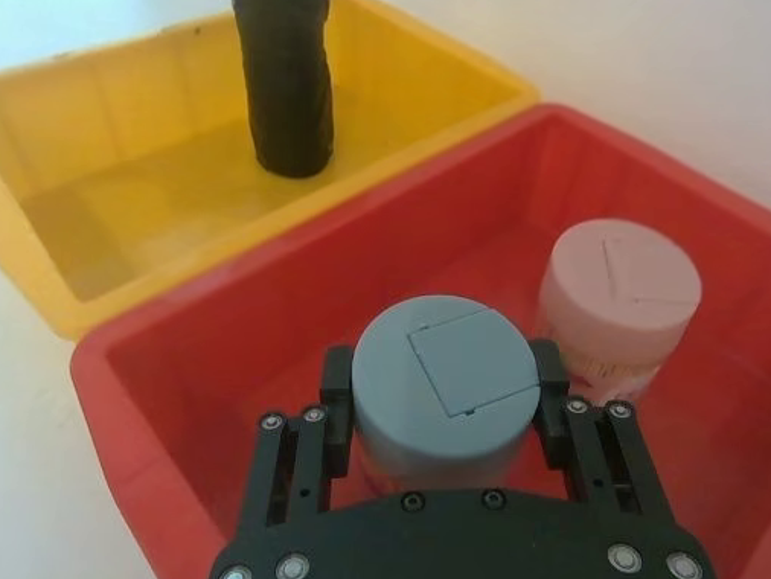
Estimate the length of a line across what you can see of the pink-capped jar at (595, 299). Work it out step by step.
True size ≈ 4.7 cm
Edge pixels: (546, 273), (677, 343)
Size in the image = √((677 − 546)² + (343 − 273)²) = 149 px
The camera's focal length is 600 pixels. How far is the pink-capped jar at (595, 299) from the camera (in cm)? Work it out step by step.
Distance = focal length × true size ÷ size in the image = 600 × 4.7 ÷ 149 = 18.9 cm
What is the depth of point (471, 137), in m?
0.277
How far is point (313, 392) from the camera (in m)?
0.250
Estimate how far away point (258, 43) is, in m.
0.294
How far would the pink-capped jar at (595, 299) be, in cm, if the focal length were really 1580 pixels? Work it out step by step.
Distance = focal length × true size ÷ size in the image = 1580 × 4.7 ÷ 149 = 49.8 cm
